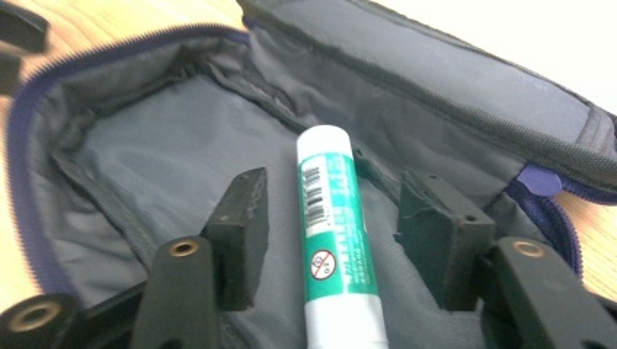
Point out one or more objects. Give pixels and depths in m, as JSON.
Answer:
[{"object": "glue stick", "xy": [336, 240], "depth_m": 0.107}]

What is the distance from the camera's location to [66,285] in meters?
0.093

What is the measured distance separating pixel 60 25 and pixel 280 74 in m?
0.185

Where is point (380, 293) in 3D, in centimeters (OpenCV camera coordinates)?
(2.8, 4.6, 12.3)

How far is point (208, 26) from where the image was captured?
0.174 metres

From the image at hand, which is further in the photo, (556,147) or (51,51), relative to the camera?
(51,51)

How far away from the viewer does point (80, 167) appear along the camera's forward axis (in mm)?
143

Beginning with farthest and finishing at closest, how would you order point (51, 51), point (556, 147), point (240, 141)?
1. point (51, 51)
2. point (240, 141)
3. point (556, 147)

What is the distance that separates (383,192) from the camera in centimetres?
14.7

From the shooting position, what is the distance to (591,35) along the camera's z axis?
0.229 metres

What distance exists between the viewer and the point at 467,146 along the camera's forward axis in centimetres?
12.8

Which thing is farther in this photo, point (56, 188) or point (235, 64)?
point (235, 64)

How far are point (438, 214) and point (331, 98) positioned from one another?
0.341 feet

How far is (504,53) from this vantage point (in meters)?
0.218

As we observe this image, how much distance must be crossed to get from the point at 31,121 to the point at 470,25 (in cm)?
27.4

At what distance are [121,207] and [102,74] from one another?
0.219 ft

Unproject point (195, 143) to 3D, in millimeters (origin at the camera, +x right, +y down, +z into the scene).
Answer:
(-57, -16, 159)

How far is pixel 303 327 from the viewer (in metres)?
0.114
